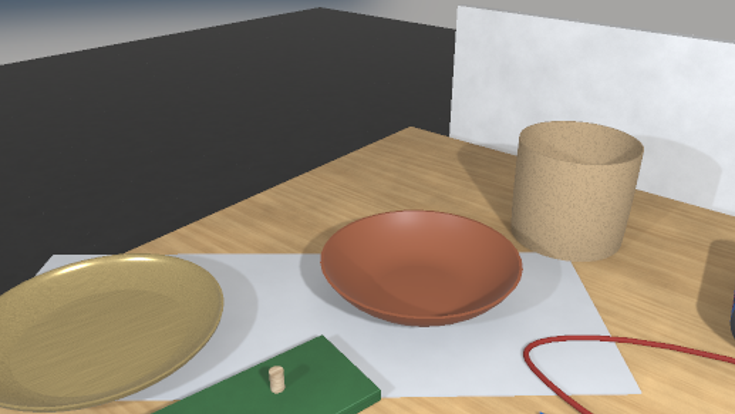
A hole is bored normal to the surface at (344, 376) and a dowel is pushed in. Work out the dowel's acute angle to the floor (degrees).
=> roughly 90 degrees
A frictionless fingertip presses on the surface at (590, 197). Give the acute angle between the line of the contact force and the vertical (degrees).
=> roughly 89 degrees
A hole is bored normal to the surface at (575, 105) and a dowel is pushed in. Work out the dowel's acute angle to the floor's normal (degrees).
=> roughly 90 degrees
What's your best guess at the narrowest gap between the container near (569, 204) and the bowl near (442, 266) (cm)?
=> roughly 5.2 cm
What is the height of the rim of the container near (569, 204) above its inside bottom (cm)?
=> roughly 10.6 cm
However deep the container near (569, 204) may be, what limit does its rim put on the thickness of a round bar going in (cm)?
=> roughly 12.3 cm
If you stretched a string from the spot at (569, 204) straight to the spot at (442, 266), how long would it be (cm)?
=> roughly 14.1 cm
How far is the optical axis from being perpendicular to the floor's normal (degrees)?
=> roughly 27 degrees
